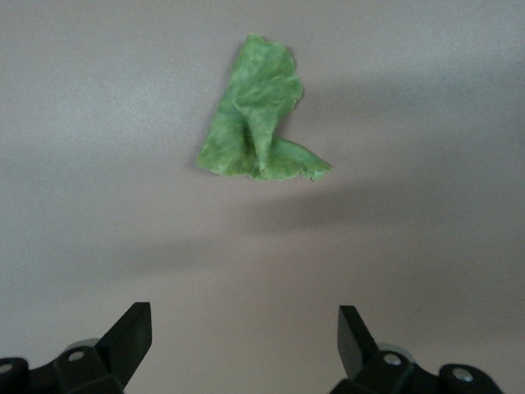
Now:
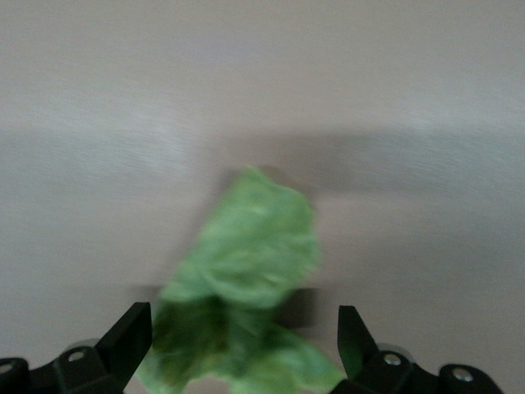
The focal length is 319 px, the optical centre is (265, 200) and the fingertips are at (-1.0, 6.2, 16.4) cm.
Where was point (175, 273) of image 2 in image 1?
[218, 108]
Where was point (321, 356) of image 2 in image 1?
[312, 153]
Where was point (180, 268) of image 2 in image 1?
[221, 104]
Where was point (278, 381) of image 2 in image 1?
[287, 165]
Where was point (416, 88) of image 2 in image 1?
out of view
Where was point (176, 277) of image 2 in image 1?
[219, 109]
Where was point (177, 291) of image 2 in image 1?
[221, 117]
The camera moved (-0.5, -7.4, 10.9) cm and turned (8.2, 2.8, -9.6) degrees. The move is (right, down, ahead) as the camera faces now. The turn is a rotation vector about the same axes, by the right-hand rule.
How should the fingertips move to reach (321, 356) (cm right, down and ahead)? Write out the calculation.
Match in image 1: (312, 153)
Lens distortion: small
Without the rotation = (312, 153) rotated by (-8.2, -2.8, 9.6) degrees = (299, 206)
Disparity in y = 206 − 356 = -150 px
Pixels from centre = 206 − 200 = 6 px
Depth = (focal length × move down − pixels from centre × move ahead) ÷ disparity = (319 × (-7.4) − 6 × 10.9) ÷ (-150) = (-2360.6 − 65.4) ÷ (-150) = -2426 ÷ (-150) = 16.2 cm
Right of the camera = (x − centre x) × depth ÷ focal length = (321 − 265) × 16.2 ÷ 319 = 2.8 cm
Down from the camera = (y − centre y) × depth ÷ focal length = (356 − 200) × 16.2 ÷ 319 = 7.9 cm
From the fingertips = (right, down, depth) − fingertips = (2.8, 7.9, 16.2) − (-1.0, 6.2, 16.4) = (3.8, 1.7, -0.2) cm
Would the fingertips close on that exact spot? no
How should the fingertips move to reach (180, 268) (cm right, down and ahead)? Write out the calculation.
Match in image 1: (221, 104)
Lens distortion: small
Without the rotation = (221, 104) rotated by (-8.2, -2.8, 9.6) degrees = (219, 144)
Disparity in y = 144 − 268 = -124 px
Pixels from centre = 144 − 200 = -56 px
Depth = (focal length × move down − pixels from centre × move ahead) ÷ disparity = (319 × (-7.4) − (-56) × 10.9) ÷ (-124) = (-2360.6 − (-610.4)) ÷ (-124) = -1750.2 ÷ (-124) = 14.1 cm
Right of the camera = (x − centre x) × depth ÷ focal length = (180 − 265) × 14.1 ÷ 319 = -3.8 cm
Down from the camera = (y − centre y) × depth ÷ focal length = (268 − 200) × 14.1 ÷ 319 = 3.0 cm
From the fingertips = (right, down, depth) − fingertips = (-3.8, 3.0, 14.1) − (-1.0, 6.2, 16.4) = (-2.8, -3.2, -2.3) cm
Would the fingertips close on that exact spot? no
